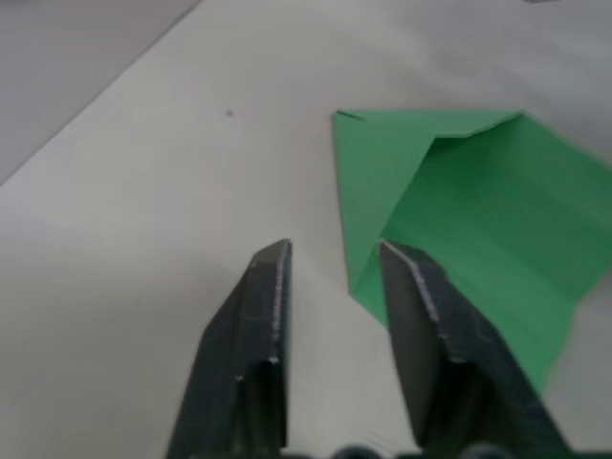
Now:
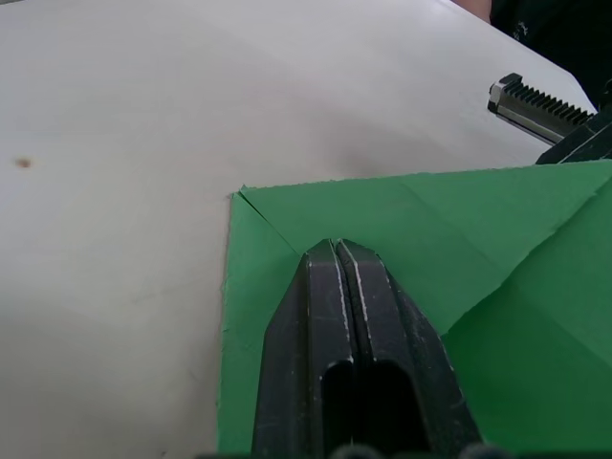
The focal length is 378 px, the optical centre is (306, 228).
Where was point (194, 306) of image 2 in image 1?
[318, 193]
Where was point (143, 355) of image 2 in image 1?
[297, 218]
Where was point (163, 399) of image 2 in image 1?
[311, 238]
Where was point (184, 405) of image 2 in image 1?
[322, 240]
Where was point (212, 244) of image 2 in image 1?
[322, 158]
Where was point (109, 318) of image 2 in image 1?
[276, 202]
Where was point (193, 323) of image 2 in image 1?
[319, 202]
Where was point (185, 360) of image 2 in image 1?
[318, 220]
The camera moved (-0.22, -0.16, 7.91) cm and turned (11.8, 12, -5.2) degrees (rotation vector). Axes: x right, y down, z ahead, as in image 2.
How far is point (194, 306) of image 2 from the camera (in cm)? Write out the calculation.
Same point in image 1: (318, 193)
Lens distortion: small
Without the rotation = (318, 193) rotated by (-11.8, -12, 5.2) degrees = (237, 269)
Parallax in x = 237 - 194 = 43 px
Pixels from centre = 237 - 306 = -69 px
Depth = (focal length * move right - pixels from centre * move ahead) / parallax = (378 * (-0.22) - (-69) * 7.91) / 43 = (-83.16 - (-545.79)) / 43 = 462.63 / 43 = 10.8 cm
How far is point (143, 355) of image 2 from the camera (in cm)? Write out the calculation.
Same point in image 1: (297, 218)
Lens distortion: small
Without the rotation = (297, 218) rotated by (-11.8, -12, 5.2) degrees = (213, 293)
Parallax in x = 213 - 143 = 70 px
Pixels from centre = 213 - 306 = -93 px
Depth = (focal length * move right - pixels from centre * move ahead) / parallax = (378 * (-0.22) - (-93) * 7.91) / 70 = (-83.16 - (-735.63)) / 70 = 652.47 / 70 = 9.3 cm
